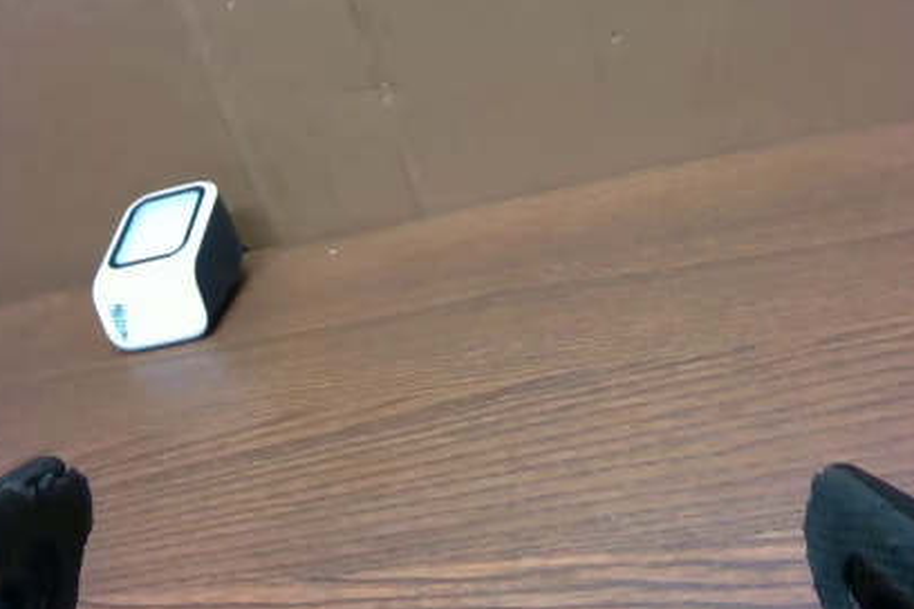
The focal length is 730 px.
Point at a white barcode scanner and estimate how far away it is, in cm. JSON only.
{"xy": [166, 278], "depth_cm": 54.7}
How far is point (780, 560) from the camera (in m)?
0.272
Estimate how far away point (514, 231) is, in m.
0.578
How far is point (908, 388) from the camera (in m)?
0.326
